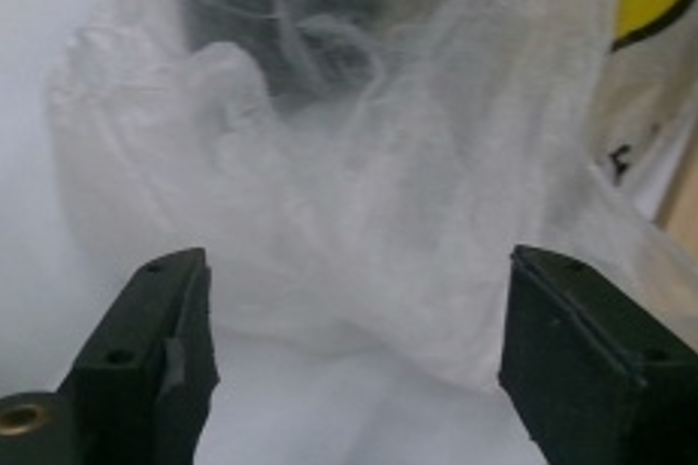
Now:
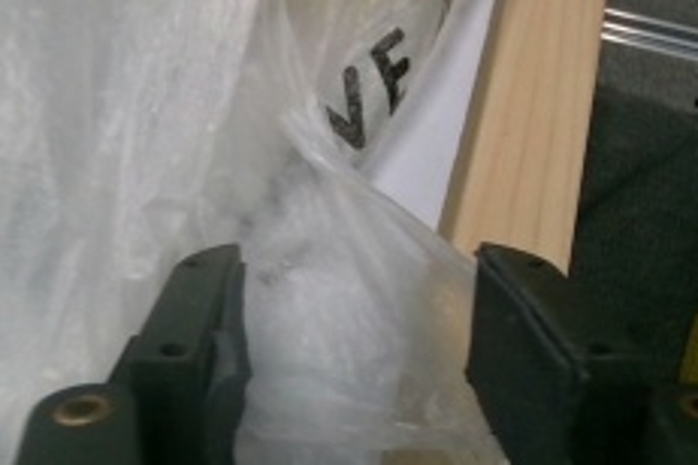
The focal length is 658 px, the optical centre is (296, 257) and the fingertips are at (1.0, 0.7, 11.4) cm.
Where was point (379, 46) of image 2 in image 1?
[614, 152]
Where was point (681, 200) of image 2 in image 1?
out of view
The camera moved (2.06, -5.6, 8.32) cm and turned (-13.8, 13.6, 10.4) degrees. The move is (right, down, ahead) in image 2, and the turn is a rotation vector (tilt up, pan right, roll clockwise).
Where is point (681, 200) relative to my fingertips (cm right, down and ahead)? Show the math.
Match in image 1: out of view, so can't triangulate
Depth by eye ~ 23.7 cm
Right of the camera = (x - centre x) * depth / focal length = (681 - 296) * 23.7 / 658 = 13.9 cm
Down from the camera = (y - centre y) * depth / focal length = (200 - 257) * 23.7 / 658 = -2.1 cm
Offset = (right, down, depth) - fingertips = (13.9, -2.1, 23.7) - (1.0, 0.7, 11.4) = (12.9, -2.8, 12.3) cm
Would the fingertips close on that exact spot? no
